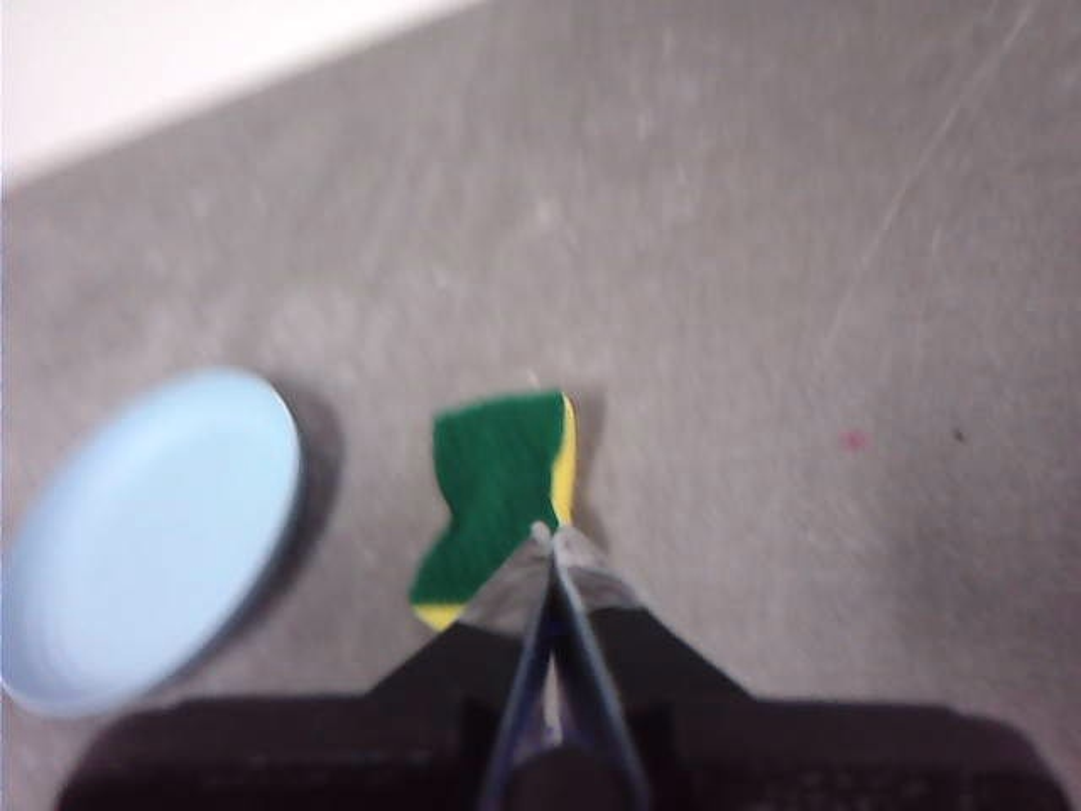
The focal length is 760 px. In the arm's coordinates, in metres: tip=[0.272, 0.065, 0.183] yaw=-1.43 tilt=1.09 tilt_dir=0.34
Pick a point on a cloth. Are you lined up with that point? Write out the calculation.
Cloth: pixel (494, 490)
Going straight down, the gripper lands at: (731, 781)
Gap right in the picture ≈ -0.079 m
Gap up in the picture ≈ 0.111 m
Picture right, in the arm's axes = (cos(yaw), sin(yaw)) = (cos(-1.43), sin(-1.43)) = (0.140, -0.990)
Picture up, in the arm's axes = (-sin(yaw), cos(yaw)) = (0.990, 0.140)
Move = gap right · picture right + gap up · picture up = -0.079 · (0.140, -0.990) + 0.111 · (0.990, 0.140) = (0.099, 0.094) m
Target = tip + move = (0.272, 0.065) + (0.099, 0.094) = (0.371, 0.159) m
Distance to move = √(0.099² + 0.094²) = 0.137 m
Lined up (within 0.02 m)? 0.137 ≥ 0.02, so no
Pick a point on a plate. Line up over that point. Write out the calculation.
Plate: pixel (144, 533)
Going straight down, the gripper lands at: (731, 781)
Gap right in the picture ≈ -0.315 m
Gap up in the picture ≈ 0.155 m
Picture right, in the arm's axes = (cos(yaw), sin(yaw)) = (cos(-1.43), sin(-1.43)) = (0.140, -0.990)
Picture up, in the arm's axes = (-sin(yaw), cos(yaw)) = (0.990, 0.140)
Move = gap right · picture right + gap up · picture up = -0.315 · (0.140, -0.990) + 0.155 · (0.990, 0.140) = (0.109, 0.334) m
Target = tip + move = (0.272, 0.065) + (0.109, 0.334) = (0.381, 0.399) m
Distance to move = √(0.109² + 0.334²) = 0.351 m
Lined up before moving (within 0.02 m)? 0.351 ≥ 0.02, so no
